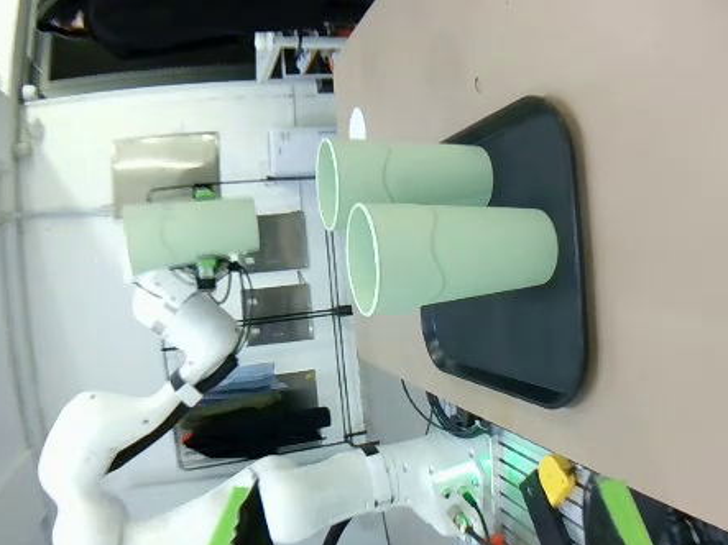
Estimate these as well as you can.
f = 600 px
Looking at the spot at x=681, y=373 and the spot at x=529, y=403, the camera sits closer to the spot at x=681, y=373.
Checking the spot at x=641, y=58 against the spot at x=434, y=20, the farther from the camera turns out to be the spot at x=434, y=20.
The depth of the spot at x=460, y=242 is 44.1 centimetres.
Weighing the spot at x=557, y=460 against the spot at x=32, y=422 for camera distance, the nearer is the spot at x=557, y=460.
